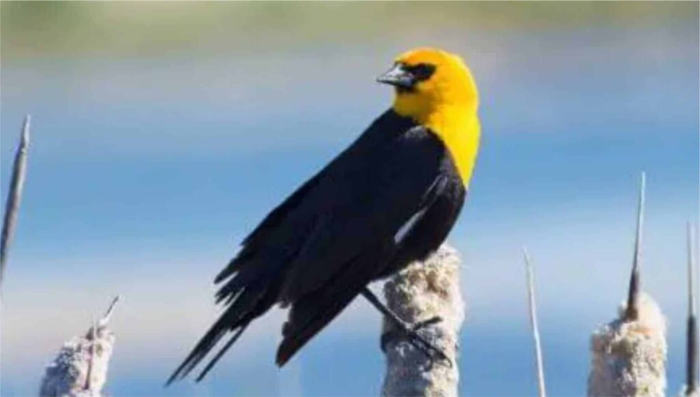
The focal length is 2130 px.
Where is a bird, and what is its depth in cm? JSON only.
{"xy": [357, 212], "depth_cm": 108.6}
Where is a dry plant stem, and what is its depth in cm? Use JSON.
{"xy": [636, 257], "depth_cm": 98.0}
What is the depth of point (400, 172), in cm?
111.1
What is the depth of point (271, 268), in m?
1.051
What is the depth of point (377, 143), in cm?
113.2
